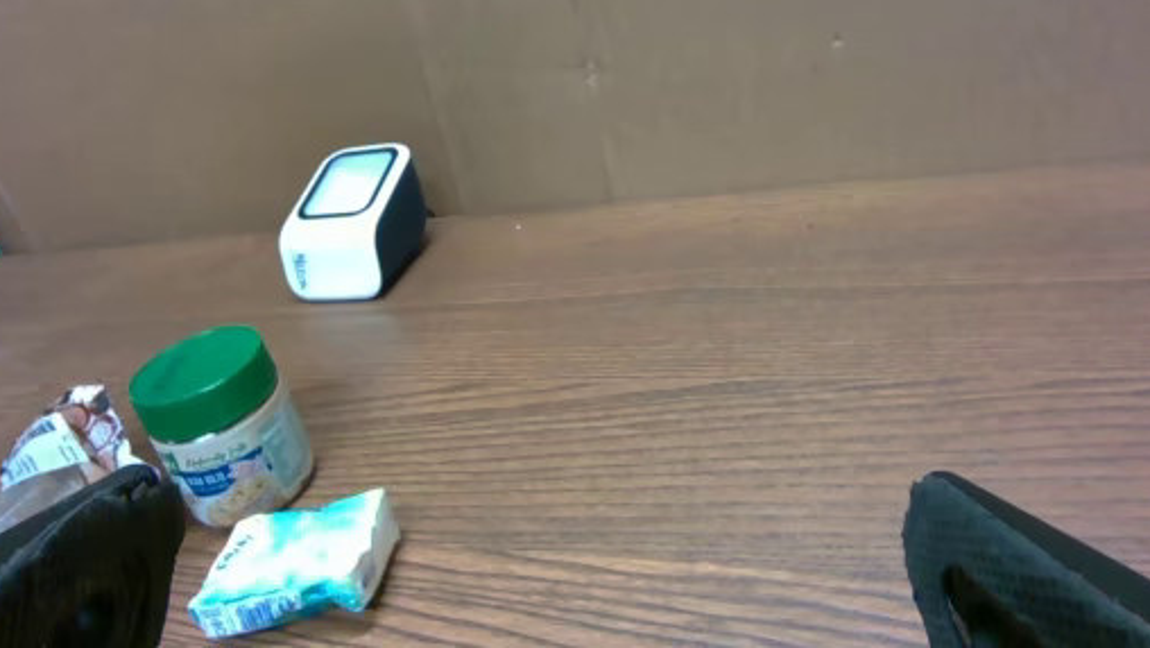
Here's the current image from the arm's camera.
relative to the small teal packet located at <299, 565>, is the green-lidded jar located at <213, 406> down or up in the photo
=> up
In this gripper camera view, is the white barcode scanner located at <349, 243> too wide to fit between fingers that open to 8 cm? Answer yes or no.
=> yes
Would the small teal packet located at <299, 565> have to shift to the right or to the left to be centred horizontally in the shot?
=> right
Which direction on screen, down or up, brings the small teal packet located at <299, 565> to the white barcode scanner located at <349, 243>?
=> up
